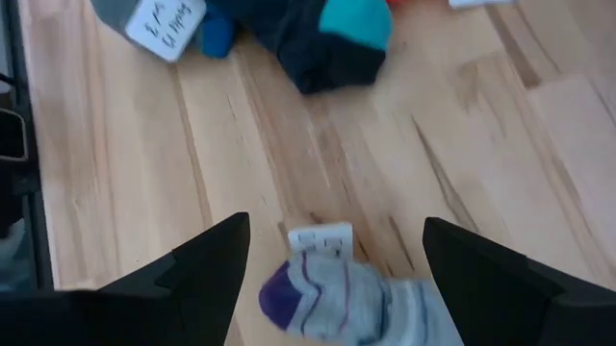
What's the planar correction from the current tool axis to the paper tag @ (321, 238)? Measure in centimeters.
left by 0.4 cm, down by 3.8 cm
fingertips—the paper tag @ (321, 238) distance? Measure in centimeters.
6.6 cm
